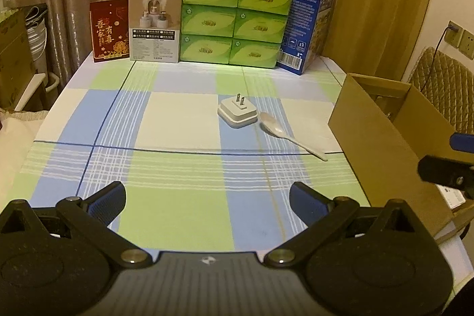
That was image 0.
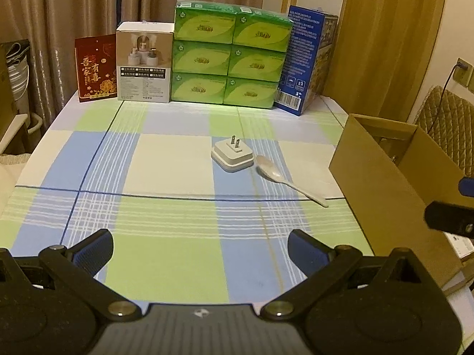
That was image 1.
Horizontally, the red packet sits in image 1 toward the left.
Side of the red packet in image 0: left.
